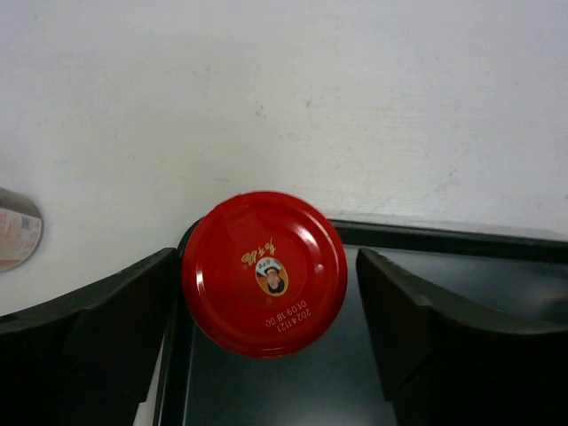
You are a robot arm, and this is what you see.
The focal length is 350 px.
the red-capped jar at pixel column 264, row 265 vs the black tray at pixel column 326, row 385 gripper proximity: red-capped jar
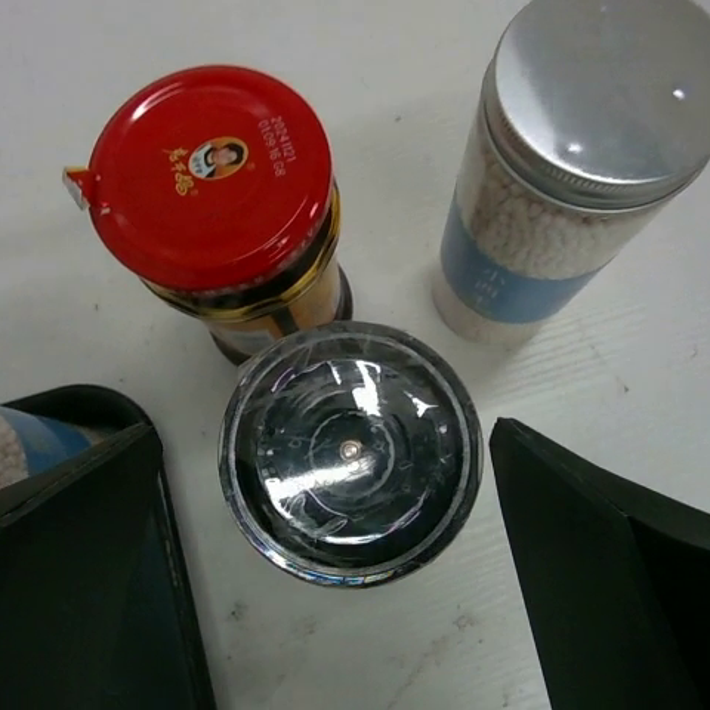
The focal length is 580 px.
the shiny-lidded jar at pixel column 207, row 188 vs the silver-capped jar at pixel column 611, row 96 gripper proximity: shiny-lidded jar
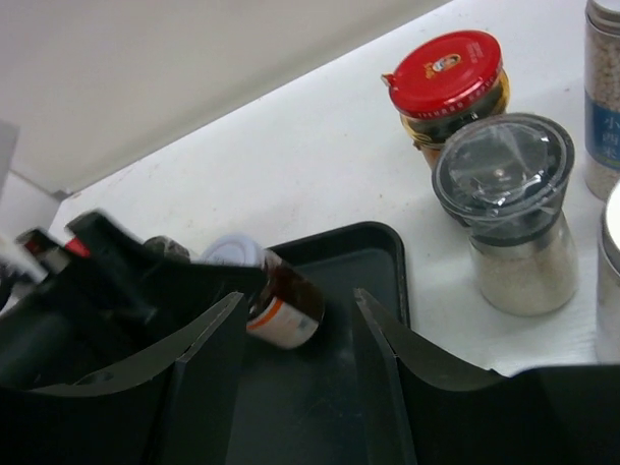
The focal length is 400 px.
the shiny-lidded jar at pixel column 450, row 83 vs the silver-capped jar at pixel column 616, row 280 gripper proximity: silver-capped jar
